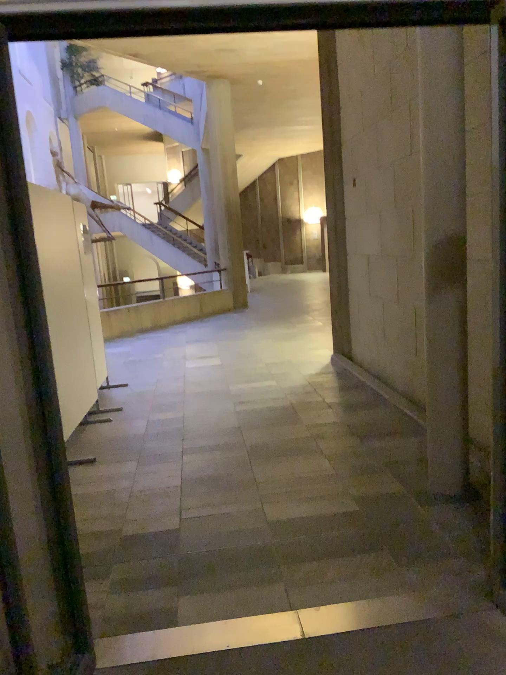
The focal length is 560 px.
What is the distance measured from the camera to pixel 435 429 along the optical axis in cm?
305

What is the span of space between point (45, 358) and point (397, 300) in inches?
135

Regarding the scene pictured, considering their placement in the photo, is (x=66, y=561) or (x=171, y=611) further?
(x=171, y=611)

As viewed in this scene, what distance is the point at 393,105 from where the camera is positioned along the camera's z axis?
464 cm

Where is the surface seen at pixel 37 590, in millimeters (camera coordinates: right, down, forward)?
(-653, 791, 1706)

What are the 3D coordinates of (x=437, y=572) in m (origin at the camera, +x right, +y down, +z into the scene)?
(0.78, 1.02, 2.36)

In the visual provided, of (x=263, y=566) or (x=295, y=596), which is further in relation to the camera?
(x=263, y=566)

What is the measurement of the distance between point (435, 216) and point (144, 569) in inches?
86.8

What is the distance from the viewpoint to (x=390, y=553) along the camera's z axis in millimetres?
2521

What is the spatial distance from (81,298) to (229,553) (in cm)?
264

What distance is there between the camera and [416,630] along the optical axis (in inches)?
80.1

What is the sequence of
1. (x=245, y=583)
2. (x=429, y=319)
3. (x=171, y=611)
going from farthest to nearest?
(x=429, y=319) → (x=245, y=583) → (x=171, y=611)

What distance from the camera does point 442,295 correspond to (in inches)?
114

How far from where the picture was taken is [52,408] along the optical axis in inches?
73.2

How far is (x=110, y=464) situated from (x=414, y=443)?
2065 mm

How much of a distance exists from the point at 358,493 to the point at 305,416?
1.42 m

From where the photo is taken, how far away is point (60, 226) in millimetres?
4297

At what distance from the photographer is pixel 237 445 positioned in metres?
4.03

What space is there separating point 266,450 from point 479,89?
2.58 m

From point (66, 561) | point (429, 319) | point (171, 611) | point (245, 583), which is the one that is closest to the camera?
point (66, 561)

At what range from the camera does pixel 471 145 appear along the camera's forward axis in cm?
311

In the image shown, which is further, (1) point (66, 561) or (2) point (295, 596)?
(2) point (295, 596)

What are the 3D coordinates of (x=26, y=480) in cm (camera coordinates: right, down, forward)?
(-75, 50, 188)
